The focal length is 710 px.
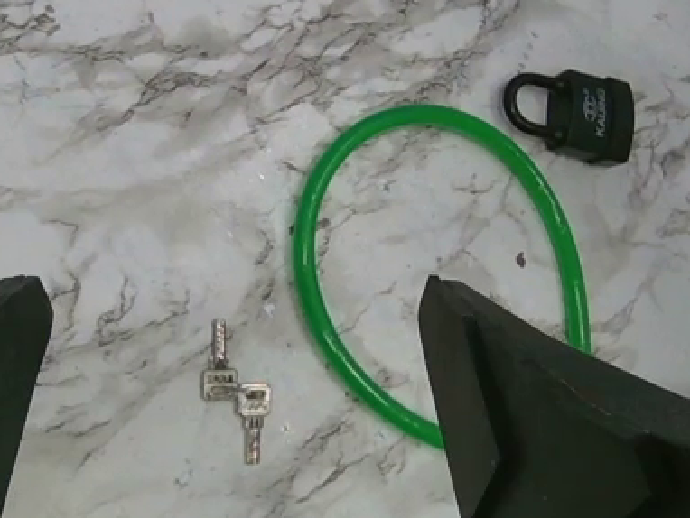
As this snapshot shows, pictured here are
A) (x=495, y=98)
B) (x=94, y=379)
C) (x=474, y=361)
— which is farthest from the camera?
(x=495, y=98)

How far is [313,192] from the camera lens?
385mm

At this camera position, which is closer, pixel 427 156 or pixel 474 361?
pixel 474 361

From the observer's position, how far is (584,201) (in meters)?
0.488

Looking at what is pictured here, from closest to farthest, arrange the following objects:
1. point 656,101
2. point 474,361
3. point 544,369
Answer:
point 544,369, point 474,361, point 656,101

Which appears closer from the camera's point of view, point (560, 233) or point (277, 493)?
point (277, 493)

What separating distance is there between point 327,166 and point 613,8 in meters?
0.273

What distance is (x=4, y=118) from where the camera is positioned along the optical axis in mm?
324

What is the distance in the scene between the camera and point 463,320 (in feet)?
0.408

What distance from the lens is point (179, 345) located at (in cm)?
35.6

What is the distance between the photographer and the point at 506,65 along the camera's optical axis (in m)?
0.469

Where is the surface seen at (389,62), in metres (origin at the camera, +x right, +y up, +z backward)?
(0.026, 0.120, -0.428)

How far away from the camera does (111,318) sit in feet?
1.119

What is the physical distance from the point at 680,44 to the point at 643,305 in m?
0.203

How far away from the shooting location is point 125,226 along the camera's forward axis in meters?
0.348

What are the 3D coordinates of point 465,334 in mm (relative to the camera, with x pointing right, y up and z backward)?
(20, -12, -123)

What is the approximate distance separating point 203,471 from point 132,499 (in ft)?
0.120

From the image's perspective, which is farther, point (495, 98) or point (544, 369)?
point (495, 98)

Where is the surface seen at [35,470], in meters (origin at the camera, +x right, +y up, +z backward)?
(-0.143, -0.098, -0.320)

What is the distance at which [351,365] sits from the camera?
38.7 centimetres

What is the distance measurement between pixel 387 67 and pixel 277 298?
0.515 ft

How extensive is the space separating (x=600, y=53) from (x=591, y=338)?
20.0 cm

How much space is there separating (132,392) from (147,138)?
12.9 centimetres
